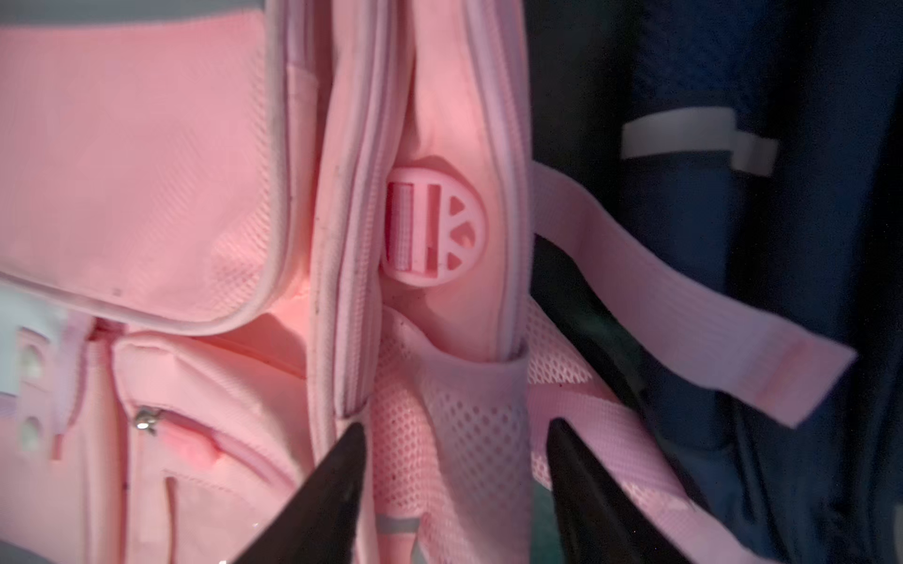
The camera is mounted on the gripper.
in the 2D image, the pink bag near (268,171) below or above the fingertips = above
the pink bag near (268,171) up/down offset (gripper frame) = 7.1 cm up
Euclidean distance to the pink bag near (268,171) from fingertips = 9.4 cm
